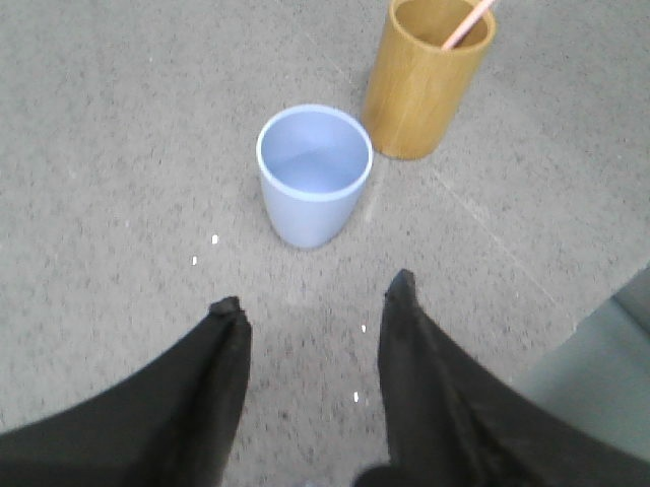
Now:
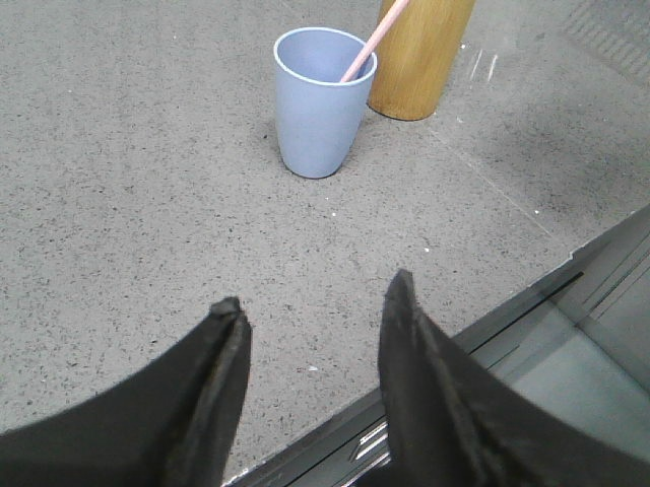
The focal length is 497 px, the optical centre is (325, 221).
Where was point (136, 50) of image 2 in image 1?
[111, 82]
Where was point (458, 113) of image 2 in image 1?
[465, 143]
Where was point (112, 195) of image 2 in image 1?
[100, 288]
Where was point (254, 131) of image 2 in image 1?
[243, 188]
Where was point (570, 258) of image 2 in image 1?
[573, 332]
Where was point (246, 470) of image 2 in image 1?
out of view
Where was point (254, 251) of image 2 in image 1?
hidden
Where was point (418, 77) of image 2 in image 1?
[421, 124]
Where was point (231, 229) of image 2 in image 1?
hidden
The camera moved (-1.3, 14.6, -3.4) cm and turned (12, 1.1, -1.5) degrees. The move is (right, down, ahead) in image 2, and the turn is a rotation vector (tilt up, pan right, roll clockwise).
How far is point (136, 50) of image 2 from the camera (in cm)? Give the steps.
Match in image 1: (111, 82)
Lens distortion: small
Corrected for the turn = (111, 82) rotated by (-12, -1.1, 1.5) degrees = (110, 183)
Shift in y = 183 - 50 = 133 px
Pixels from centre = 183 - 221 = -38 px
Depth = (focal length × move down - pixels from centre × move ahead) / shift = (497 × 14.6 - (-38) × (-3.4)) / 133 = (7256.2 - 129.2) / 133 = 7127 / 133 = 53.6 cm
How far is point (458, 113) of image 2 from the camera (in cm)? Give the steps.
Match in image 1: (465, 143)
Lens distortion: small
Corrected for the turn = (465, 143) rotated by (-12, -1.1, 1.5) degrees = (454, 251)
Shift in y = 251 - 113 = 138 px
Pixels from centre = 251 - 221 = 30 px
Depth = (focal length × move down - pixels from centre × move ahead) / shift = (497 × 14.6 - 30 × (-3.4)) / 138 = (7256.2 - (-102)) / 138 = 7358.2 / 138 = 53.3 cm
